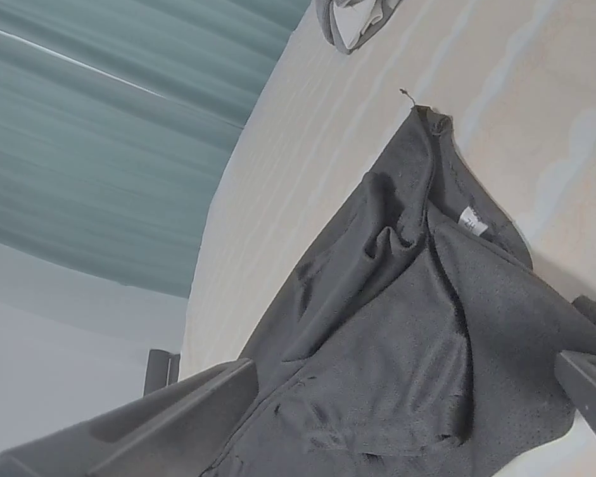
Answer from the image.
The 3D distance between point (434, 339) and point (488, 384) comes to 4 centimeters.
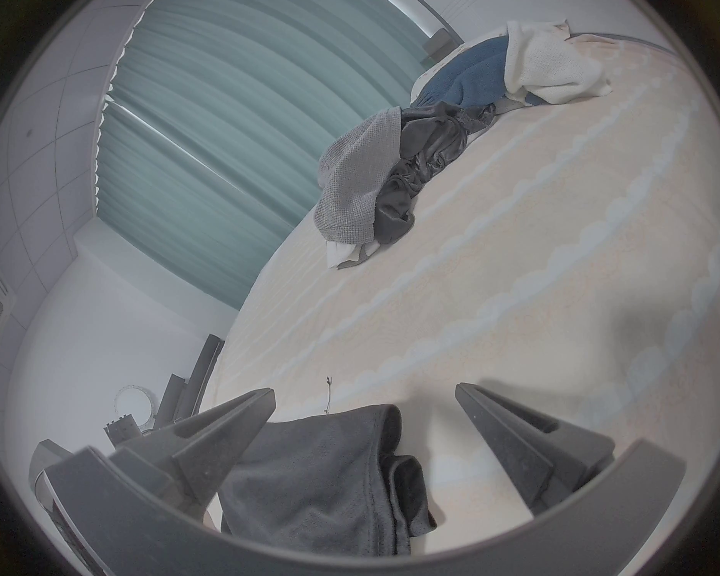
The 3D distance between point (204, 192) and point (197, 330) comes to 166 centimeters.
